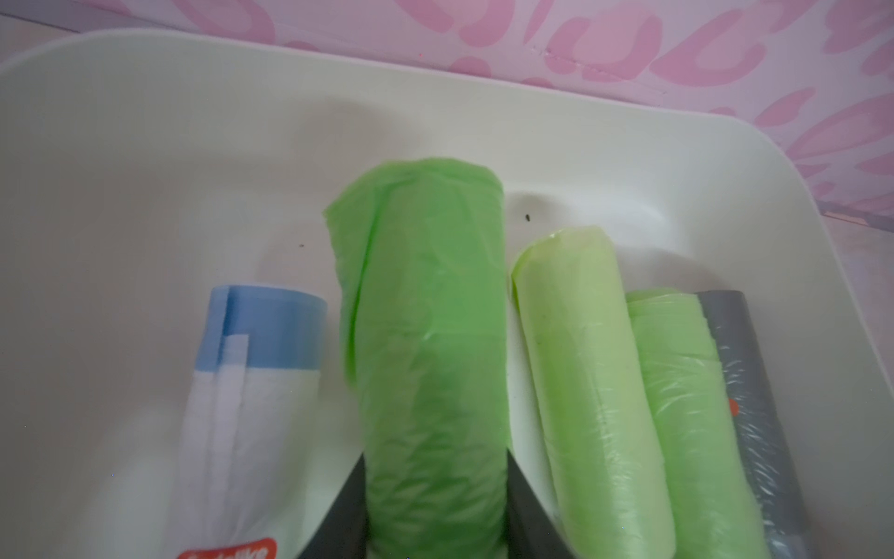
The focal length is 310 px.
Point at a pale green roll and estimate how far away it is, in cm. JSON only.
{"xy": [718, 521], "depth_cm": 14.0}
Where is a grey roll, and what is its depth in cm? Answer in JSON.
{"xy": [765, 455], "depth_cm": 16.8}
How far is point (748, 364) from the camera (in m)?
0.182
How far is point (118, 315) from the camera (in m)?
0.141
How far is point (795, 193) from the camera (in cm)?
18.1
